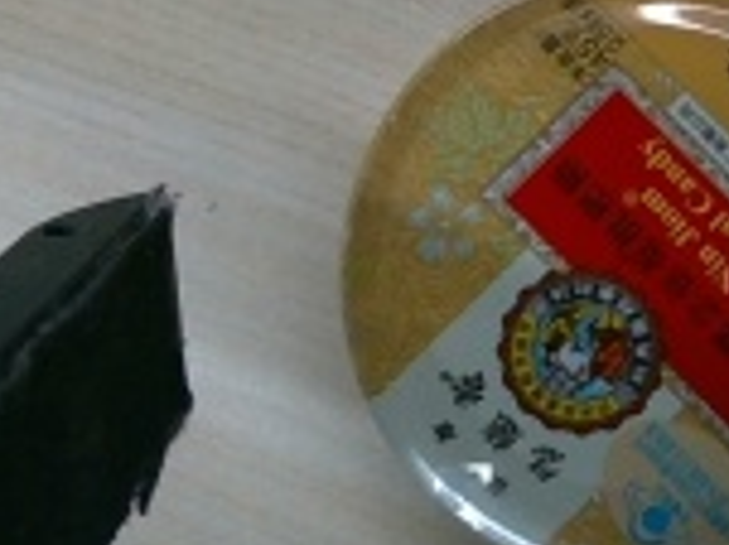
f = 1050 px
Input: what depth is the red label at pixel x=654, y=272 at
Output: 11.4 centimeters.
Input: What is the distance between the camera and the point at x=321, y=103?
Output: 14.2 centimeters.
Input: Say how far the point at x=321, y=103 is from the red label at pixel x=654, y=272.
Output: 5.2 centimeters.
Input: Next, the distance between the point at x=726, y=2 and the point at x=461, y=238.
Output: 4.0 centimeters.
Input: Report the depth value at the point at x=258, y=108.
Output: 14.3 centimeters.
Input: What's the front-to-back distance from the point at x=658, y=282 to the point at x=350, y=470, relative to the camera?
Output: 3.1 centimeters.
